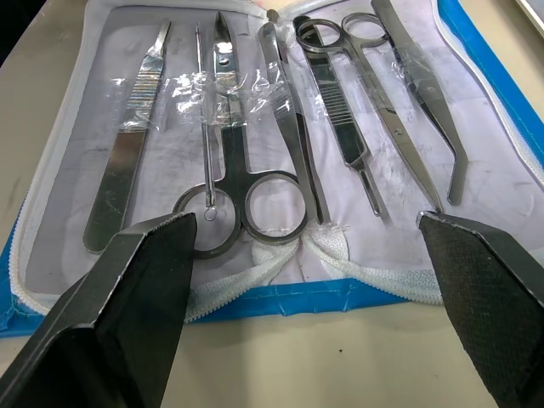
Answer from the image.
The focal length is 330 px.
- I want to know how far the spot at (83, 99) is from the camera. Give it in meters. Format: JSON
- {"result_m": 0.140}
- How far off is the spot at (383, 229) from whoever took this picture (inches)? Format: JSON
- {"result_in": 3.9}
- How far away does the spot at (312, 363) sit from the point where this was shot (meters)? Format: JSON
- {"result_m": 0.084}
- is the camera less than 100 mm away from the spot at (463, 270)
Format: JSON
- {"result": true}
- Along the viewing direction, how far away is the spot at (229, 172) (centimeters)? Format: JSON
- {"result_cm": 11.5}
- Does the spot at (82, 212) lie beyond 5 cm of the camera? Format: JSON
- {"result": true}
